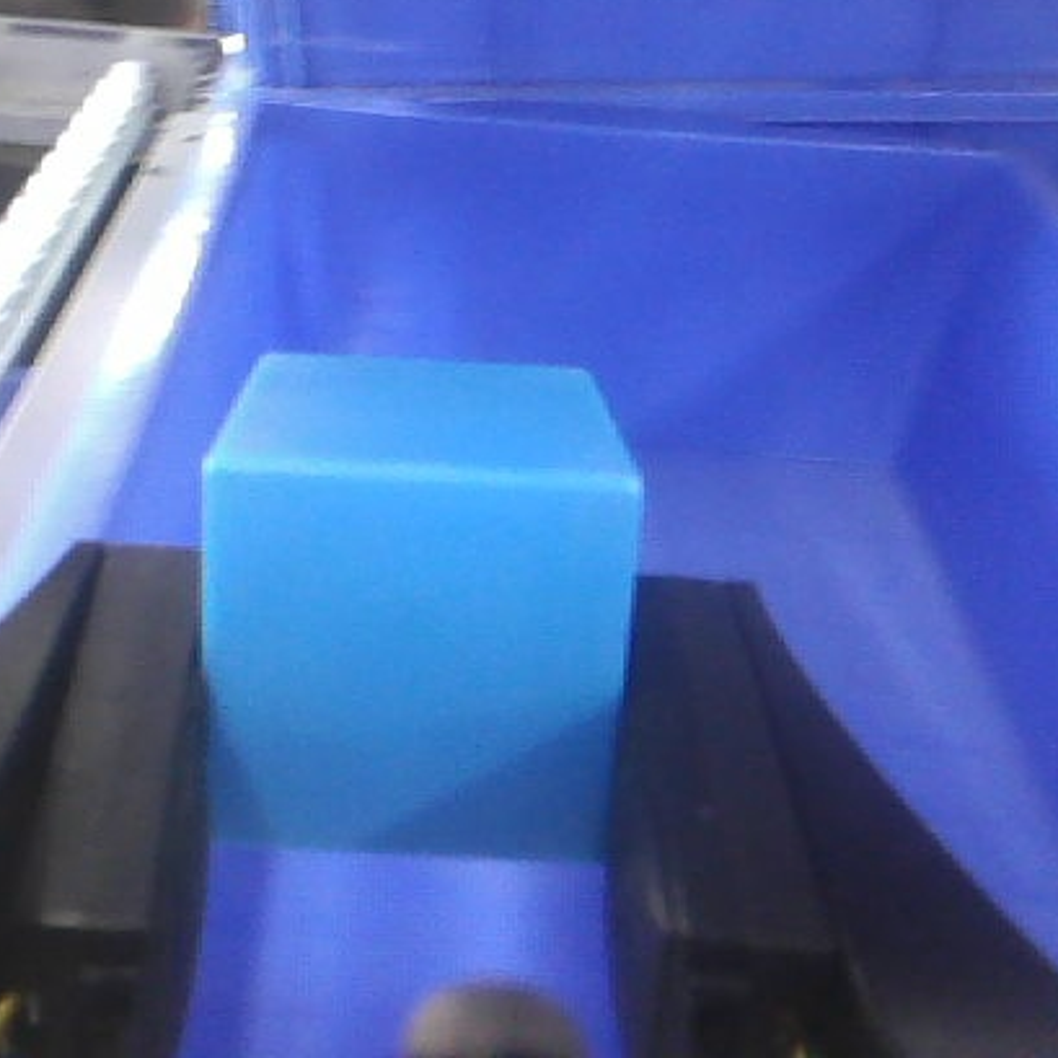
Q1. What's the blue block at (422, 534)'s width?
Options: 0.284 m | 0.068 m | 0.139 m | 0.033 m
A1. 0.033 m

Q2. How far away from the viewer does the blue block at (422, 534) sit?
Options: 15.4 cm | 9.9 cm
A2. 9.9 cm

